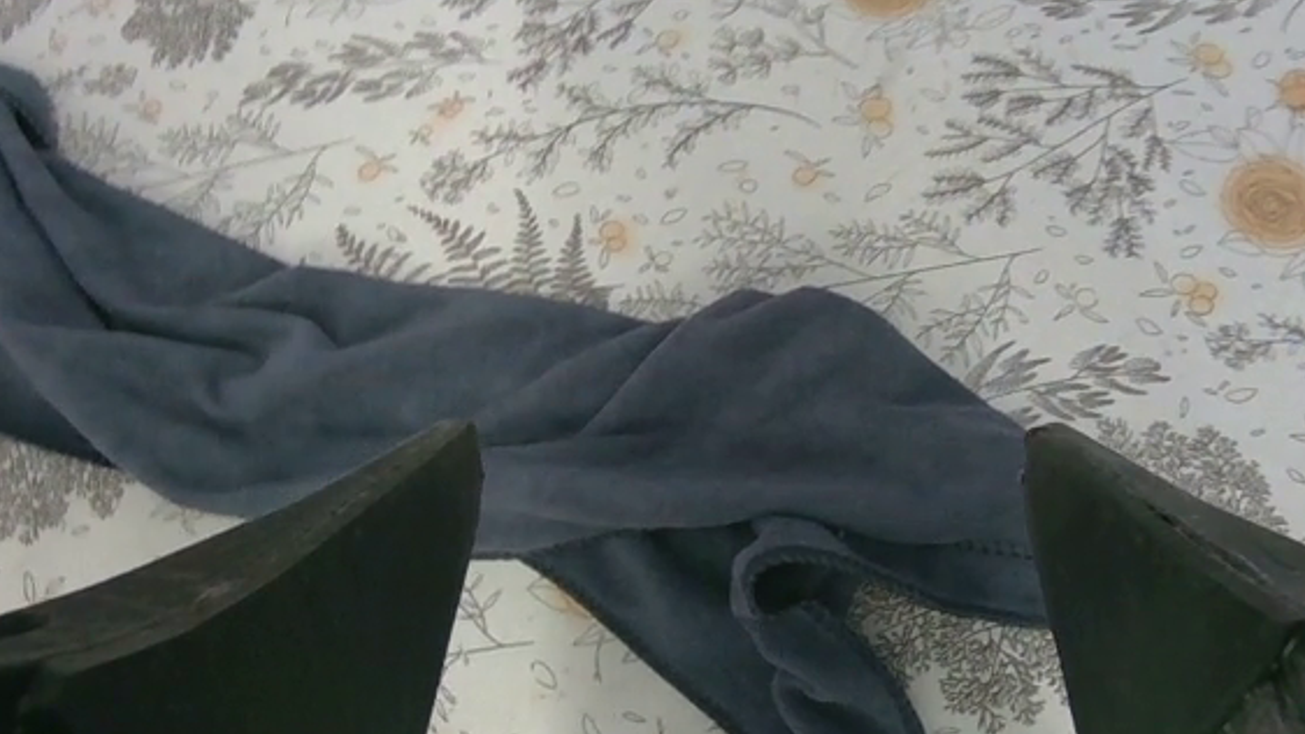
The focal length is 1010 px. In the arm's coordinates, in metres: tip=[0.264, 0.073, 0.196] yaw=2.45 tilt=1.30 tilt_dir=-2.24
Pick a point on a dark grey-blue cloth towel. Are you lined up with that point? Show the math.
Dark grey-blue cloth towel: at (748, 463)
Spot straight below the gripper: (787, 612)
Gap right in the image ≈ -0.012 m
Gap up in the image ≈ 0.049 m
Image right, in the arm's axes = (cos(yaw), sin(yaw)) = (cos(2.45), sin(2.45)) = (-0.770, 0.638)
Image up, in the arm's axes = (-sin(yaw), cos(yaw)) = (-0.638, -0.770)
Move = gap right × image right + gap up × image up = -0.012 × (-0.770, 0.638) + 0.049 × (-0.638, -0.770) = (-0.022, -0.045) m
Goal = tip + move = (0.264, 0.073) + (-0.022, -0.045) = (0.242, 0.028) m
Length of the move = √((-0.022)² + (-0.045)²) = 0.050 m
Lined up (within 0.02 m)? 0.050 ≥ 0.02, so no
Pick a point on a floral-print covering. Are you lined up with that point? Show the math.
Floral-print covering: at (995, 40)
Spot straight below the gripper: (787, 612)
Gap right in the image ≈ 0.088 m
Gap up in the image ≈ 0.234 m
Image right, in the arm's axes = (cos(yaw), sin(yaw)) = (cos(2.45), sin(2.45)) = (-0.770, 0.638)
Image up, in the arm's axes = (-sin(yaw), cos(yaw)) = (-0.638, -0.770)
Move = gap right × image right + gap up × image up = 0.088 × (-0.770, 0.638) + 0.234 × (-0.638, -0.770) = (-0.217, -0.124) m
Goal = tip + move = (0.264, 0.073) + (-0.217, -0.124) = (0.047, -0.051) m
Length of the move = √((-0.217)² + (-0.124)²) = 0.250 m
Lined up (within 0.02 m)? 0.250 ≥ 0.02, so no
